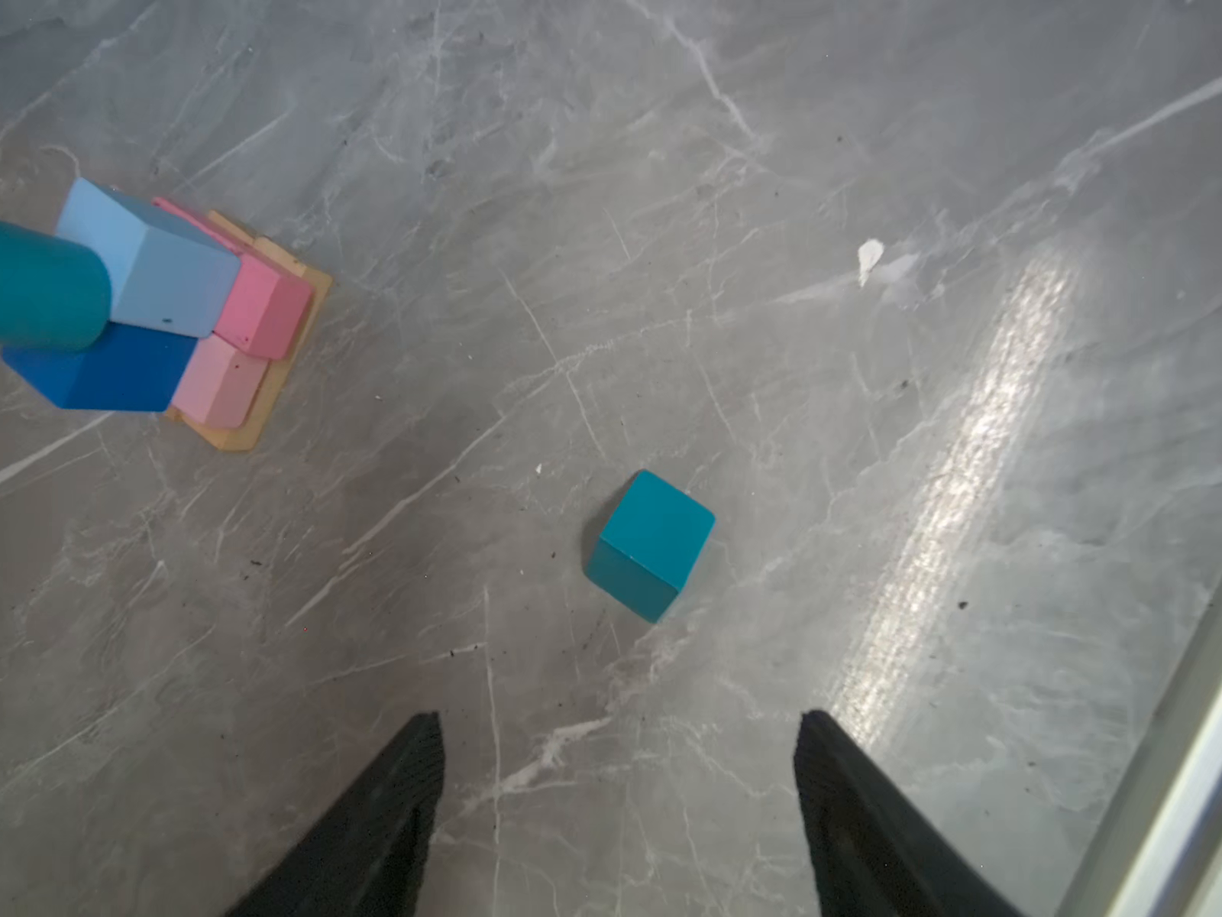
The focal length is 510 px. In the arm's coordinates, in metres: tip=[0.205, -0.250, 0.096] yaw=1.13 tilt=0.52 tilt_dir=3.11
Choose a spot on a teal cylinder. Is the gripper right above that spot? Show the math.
Teal cylinder: pixel (40, 297)
Where the gripper would land: (671, 609)
Error right in the image ~ -0.152 m
Error up in the image ~ 0.088 m
Image right, in the arm's axes = (cos(yaw), sin(yaw)) = (cos(1.13), sin(1.13)) = (0.427, 0.904)
Image up, in the arm's axes = (-sin(yaw), cos(yaw)) = (-0.904, 0.427)
Move = error right * image right + error up * image up = -0.152 * (0.427, 0.904) + 0.088 * (-0.904, 0.427) = (-0.144, -0.100) m
New position = tip + move = (0.205, -0.250) + (-0.144, -0.100) = (0.061, -0.350) m
Length of the move = sqrt((-0.144)**2 + (-0.100)**2) = 0.175 m
Lined up (within 0.02 m)? 0.175 >= 0.02, so no
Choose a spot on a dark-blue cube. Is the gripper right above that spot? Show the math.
Dark-blue cube: pixel (127, 374)
Where the gripper would land: (671, 609)
Error right in the image ~ -0.166 m
Error up in the image ~ 0.074 m
Image right, in the arm's axes = (cos(yaw), sin(yaw)) = (cos(1.13), sin(1.13)) = (0.427, 0.904)
Image up, in the arm's axes = (-sin(yaw), cos(yaw)) = (-0.904, 0.427)
Move = error right * image right + error up * image up = -0.166 * (0.427, 0.904) + 0.074 * (-0.904, 0.427) = (-0.138, -0.118) m
New position = tip + move = (0.205, -0.250) + (-0.138, -0.118) = (0.067, -0.368) m
Length of the move = sqrt((-0.138)**2 + (-0.118)**2) = 0.182 m
Lined up (within 0.02 m)? 0.182 >= 0.02, so no
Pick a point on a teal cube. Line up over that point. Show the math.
Teal cube: pixel (656, 533)
Where the gripper would land: (671, 609)
Error right in the image ~ -0.003 m
Error up in the image ~ 0.026 m
Image right, in the arm's axes = (cos(yaw), sin(yaw)) = (cos(1.13), sin(1.13)) = (0.427, 0.904)
Image up, in the arm's axes = (-sin(yaw), cos(yaw)) = (-0.904, 0.427)
Move = error right * image right + error up * image up = -0.003 * (0.427, 0.904) + 0.026 * (-0.904, 0.427) = (-0.025, 0.008) m
New position = tip + move = (0.205, -0.250) + (-0.025, 0.008) = (0.180, -0.242) m
Length of the move = sqrt((-0.025)**2 + 0.008**2) = 0.026 m
Lined up to begin with (within 0.02 m)? 0.026 >= 0.02, so no
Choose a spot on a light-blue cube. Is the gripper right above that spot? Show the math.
Light-blue cube: pixel (172, 272)
Where the gripper would land: (671, 609)
Error right in the image ~ -0.144 m
Error up in the image ~ 0.102 m
Image right, in the arm's axes = (cos(yaw), sin(yaw)) = (cos(1.13), sin(1.13)) = (0.427, 0.904)
Image up, in the arm's axes = (-sin(yaw), cos(yaw)) = (-0.904, 0.427)
Move = error right * image right + error up * image up = -0.144 * (0.427, 0.904) + 0.102 * (-0.904, 0.427) = (-0.154, -0.087) m
New position = tip + move = (0.205, -0.250) + (-0.154, -0.087) = (0.051, -0.337) m
Length of the move = sqrt((-0.154)**2 + (-0.087)**2) = 0.177 m
Lined up (within 0.02 m)? 0.177 >= 0.02, so no
